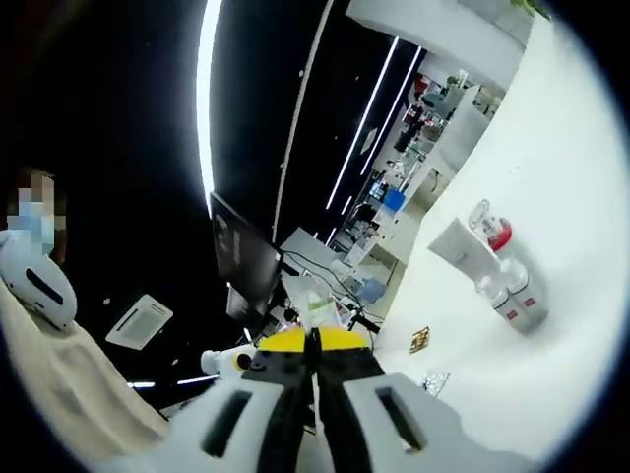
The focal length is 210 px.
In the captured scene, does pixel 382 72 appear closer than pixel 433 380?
No

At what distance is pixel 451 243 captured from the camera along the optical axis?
0.706 ft

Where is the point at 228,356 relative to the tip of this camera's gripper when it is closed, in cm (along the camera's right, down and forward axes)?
(-11.6, 9.4, 8.3)

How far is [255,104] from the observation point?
6.705 ft

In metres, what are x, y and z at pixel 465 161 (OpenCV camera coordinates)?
(0.868, -0.427, 0.892)

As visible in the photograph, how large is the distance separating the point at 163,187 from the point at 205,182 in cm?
47.4

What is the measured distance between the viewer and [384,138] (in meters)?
5.140

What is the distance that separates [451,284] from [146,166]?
7.357 ft

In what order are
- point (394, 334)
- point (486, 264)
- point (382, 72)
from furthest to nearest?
point (382, 72) → point (394, 334) → point (486, 264)

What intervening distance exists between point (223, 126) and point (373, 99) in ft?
12.236

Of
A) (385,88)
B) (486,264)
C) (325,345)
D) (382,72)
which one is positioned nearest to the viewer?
(325,345)

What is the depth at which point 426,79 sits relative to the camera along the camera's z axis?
3.546 m

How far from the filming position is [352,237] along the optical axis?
5.664 metres

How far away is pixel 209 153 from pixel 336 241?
4.546 m

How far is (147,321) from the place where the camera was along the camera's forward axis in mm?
1986

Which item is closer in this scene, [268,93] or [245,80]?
[245,80]

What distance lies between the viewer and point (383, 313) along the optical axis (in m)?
2.858

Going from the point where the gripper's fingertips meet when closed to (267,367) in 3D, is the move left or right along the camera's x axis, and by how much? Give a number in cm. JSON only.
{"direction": "left", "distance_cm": 3.0}

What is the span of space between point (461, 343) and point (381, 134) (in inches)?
234.37

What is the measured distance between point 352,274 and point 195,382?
533.2 cm

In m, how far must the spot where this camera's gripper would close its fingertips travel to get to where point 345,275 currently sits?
4.192

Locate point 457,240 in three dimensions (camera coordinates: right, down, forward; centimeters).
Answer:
(17.6, 0.6, 20.9)

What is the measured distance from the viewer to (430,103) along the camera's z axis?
9.370 ft

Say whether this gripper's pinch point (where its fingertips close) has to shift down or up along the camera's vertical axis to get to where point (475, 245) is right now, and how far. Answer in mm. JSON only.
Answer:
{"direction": "up", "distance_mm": 43}

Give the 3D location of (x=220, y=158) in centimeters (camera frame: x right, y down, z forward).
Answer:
(-111.7, -93.1, 218.0)

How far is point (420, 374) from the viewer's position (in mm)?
304

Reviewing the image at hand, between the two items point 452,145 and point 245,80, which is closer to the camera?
point 452,145
